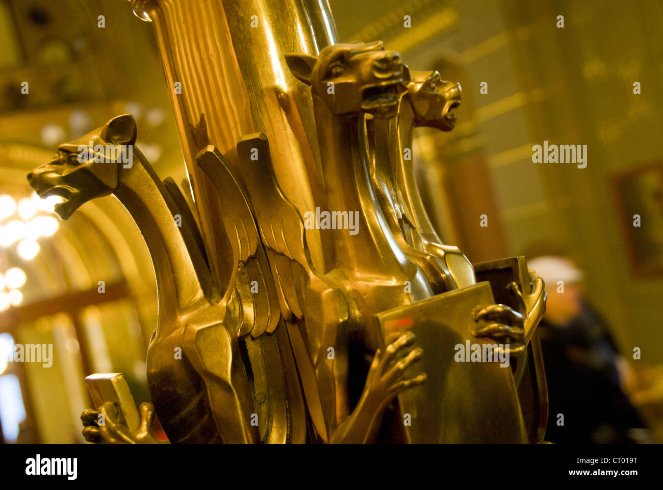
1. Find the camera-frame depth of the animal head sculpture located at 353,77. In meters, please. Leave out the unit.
1.24
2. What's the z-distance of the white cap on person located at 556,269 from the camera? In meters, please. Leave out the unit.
3.92
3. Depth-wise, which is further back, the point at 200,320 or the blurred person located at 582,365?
blurred person located at 582,365
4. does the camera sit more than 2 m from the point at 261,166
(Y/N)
N
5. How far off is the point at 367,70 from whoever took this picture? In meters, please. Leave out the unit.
1.24
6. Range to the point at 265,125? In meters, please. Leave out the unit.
1.43
